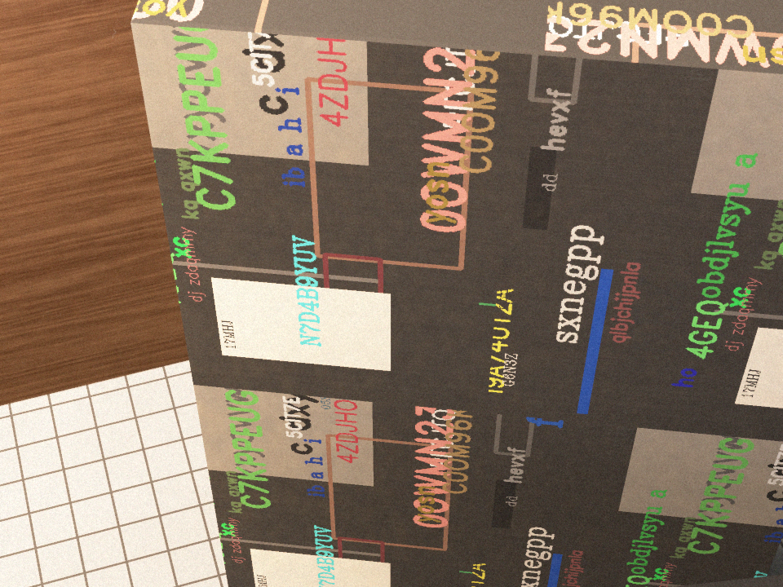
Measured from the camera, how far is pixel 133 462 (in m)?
0.654

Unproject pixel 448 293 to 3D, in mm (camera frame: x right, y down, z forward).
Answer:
(16, 0, 435)

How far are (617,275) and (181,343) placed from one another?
51.3 cm

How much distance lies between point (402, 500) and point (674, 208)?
175 mm

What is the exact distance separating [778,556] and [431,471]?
0.194 meters

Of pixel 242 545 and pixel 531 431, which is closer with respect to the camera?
pixel 531 431

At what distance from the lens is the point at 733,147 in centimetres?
37.7

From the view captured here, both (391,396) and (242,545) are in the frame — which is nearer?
(391,396)

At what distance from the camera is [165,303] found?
86.4 centimetres

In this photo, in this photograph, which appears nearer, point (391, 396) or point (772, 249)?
point (772, 249)

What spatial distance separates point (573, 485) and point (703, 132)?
16.9cm

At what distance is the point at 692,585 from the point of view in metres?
0.427

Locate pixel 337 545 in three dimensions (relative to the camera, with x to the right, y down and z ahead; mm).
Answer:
(-20, 94, 556)

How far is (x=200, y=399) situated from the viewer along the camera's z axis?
1.613 feet

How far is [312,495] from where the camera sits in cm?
53.0

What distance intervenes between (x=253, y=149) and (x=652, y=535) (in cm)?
21.8

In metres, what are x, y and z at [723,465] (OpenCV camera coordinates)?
(0.107, 0.056, 0.486)

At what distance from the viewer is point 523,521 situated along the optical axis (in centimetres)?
52.7

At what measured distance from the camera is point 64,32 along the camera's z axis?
27.44 inches

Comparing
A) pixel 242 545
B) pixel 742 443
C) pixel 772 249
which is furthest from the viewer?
pixel 242 545

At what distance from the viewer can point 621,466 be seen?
1.619 ft

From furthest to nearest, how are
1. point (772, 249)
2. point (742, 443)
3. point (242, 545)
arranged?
point (242, 545)
point (742, 443)
point (772, 249)

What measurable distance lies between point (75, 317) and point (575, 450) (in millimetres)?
433
